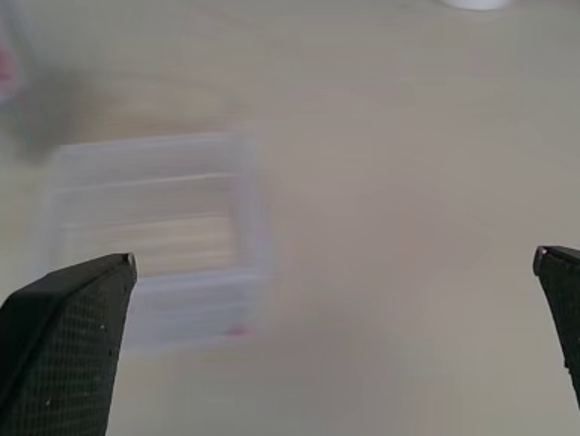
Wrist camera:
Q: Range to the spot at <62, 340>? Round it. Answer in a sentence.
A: Seen from the camera, the spot at <62, 340> lies at a depth of 7 cm.
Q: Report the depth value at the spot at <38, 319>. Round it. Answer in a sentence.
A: Along the camera's viewing axis, the spot at <38, 319> is 7 cm out.
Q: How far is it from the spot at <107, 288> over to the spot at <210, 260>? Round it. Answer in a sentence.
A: From the spot at <107, 288> to the spot at <210, 260> it is 20 cm.
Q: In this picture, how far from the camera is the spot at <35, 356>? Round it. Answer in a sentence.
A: In camera coordinates, the spot at <35, 356> has a depth of 7 cm.
